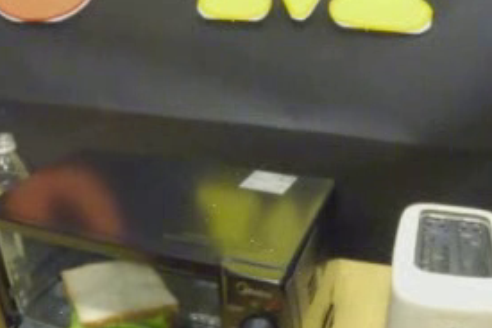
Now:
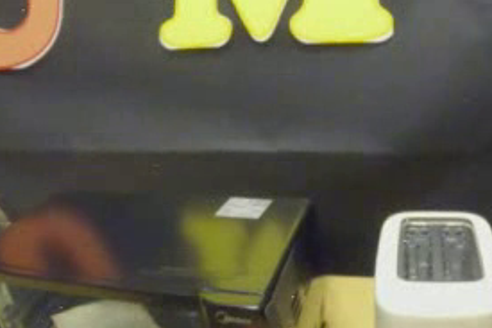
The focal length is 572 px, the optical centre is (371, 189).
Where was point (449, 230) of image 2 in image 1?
[466, 226]
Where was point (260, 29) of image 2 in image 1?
[299, 8]
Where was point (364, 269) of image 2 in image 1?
[379, 256]
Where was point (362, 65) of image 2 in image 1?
[396, 54]
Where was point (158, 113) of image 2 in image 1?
[187, 81]
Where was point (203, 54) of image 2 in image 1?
[239, 27]
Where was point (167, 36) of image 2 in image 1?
[205, 5]
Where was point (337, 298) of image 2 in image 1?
[347, 282]
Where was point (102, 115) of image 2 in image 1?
[130, 79]
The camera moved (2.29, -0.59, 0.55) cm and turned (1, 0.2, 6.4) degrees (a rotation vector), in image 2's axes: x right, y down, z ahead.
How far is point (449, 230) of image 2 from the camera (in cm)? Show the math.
Same point in image 1: (466, 226)
Lens distortion: too large to triangulate
Estimated depth ~ 60.7 cm
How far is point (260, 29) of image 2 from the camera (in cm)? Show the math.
Same point in image 1: (299, 8)
Lens distortion: too large to triangulate
Estimated depth ~ 77.2 cm
